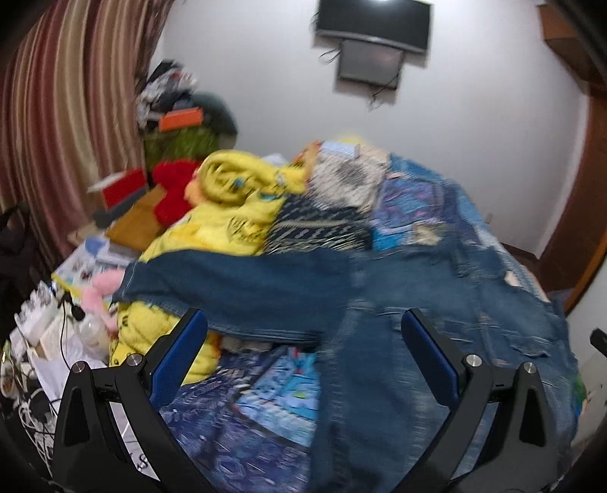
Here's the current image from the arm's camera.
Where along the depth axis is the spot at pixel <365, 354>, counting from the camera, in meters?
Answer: 0.246 meters
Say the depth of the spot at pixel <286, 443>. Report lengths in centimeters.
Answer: 17.4 centimeters
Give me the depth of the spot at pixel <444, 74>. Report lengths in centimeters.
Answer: 101.6 centimeters
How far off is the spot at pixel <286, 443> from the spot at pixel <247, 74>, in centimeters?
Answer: 184.3 centimeters
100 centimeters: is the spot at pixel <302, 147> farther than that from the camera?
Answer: yes
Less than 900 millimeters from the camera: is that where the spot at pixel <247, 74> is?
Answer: no
